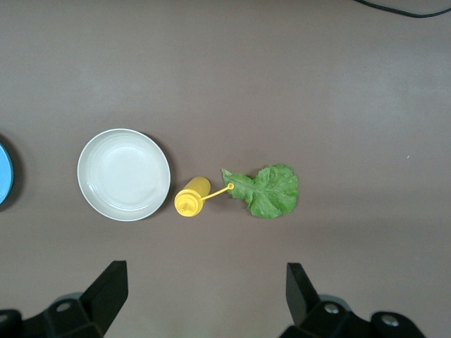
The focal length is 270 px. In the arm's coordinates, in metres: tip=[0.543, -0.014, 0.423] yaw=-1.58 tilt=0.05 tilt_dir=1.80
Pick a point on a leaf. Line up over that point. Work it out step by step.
Leaf: at (270, 193)
Spot straight below the gripper: (229, 173)
Gap right in the image ~ 0.086 m
Gap up in the image ~ -0.043 m
Image right, in the arm's axes = (cos(yaw), sin(yaw)) = (cos(-1.58), sin(-1.58)) = (-0.009, -1.000)
Image up, in the arm's axes = (-sin(yaw), cos(yaw)) = (1.000, -0.009)
Move = gap right * image right + gap up * image up = 0.086 * (-0.009, -1.000) + (-0.043) * (1.000, -0.009) = (-0.044, -0.086) m
Target = tip + move = (0.543, -0.014) + (-0.044, -0.086) = (0.499, -0.100) m
Distance to move = sqrt((-0.044)**2 + (-0.086)**2) = 0.097 m
Lined up to begin with (within 0.02 m)? 0.097 >= 0.02, so no
